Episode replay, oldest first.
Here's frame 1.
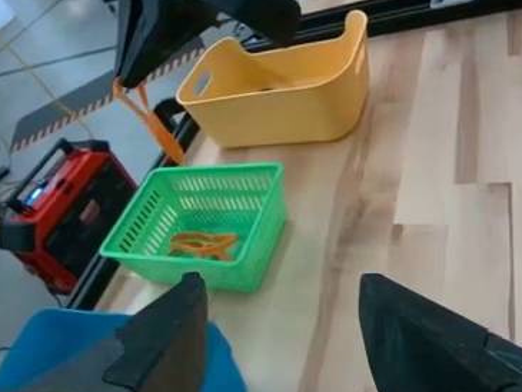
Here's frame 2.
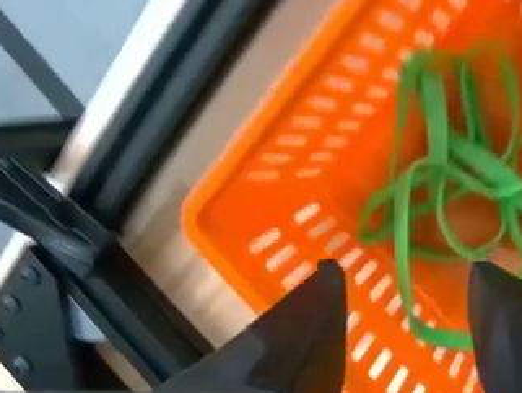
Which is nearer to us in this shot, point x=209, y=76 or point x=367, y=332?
In the comparison between point x=209, y=76 and point x=367, y=332, the closer to the camera is point x=367, y=332.

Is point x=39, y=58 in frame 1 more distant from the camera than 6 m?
no

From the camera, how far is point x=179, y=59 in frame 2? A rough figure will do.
Relative to the camera, point x=179, y=59 in frame 2 sits at a depth of 0.2 m.

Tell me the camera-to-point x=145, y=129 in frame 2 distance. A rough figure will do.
Point x=145, y=129 in frame 2 sits 0.2 m from the camera.

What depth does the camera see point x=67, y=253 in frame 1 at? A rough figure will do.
The distance from the camera to point x=67, y=253 in frame 1 is 1.6 m.

